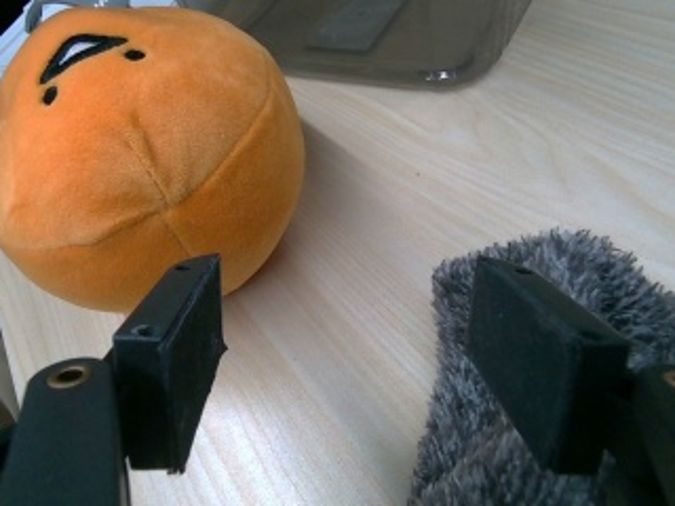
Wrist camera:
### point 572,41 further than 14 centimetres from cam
Yes

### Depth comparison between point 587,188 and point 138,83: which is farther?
Point 587,188 lies farther out.

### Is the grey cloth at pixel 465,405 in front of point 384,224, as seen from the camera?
Yes

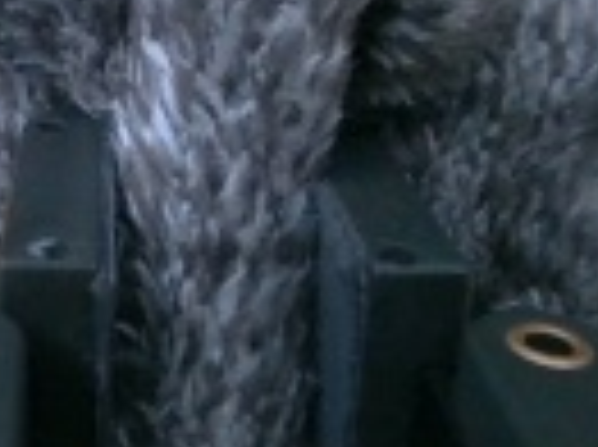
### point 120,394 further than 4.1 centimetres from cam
Yes

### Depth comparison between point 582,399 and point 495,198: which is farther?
Point 495,198 lies farther out.

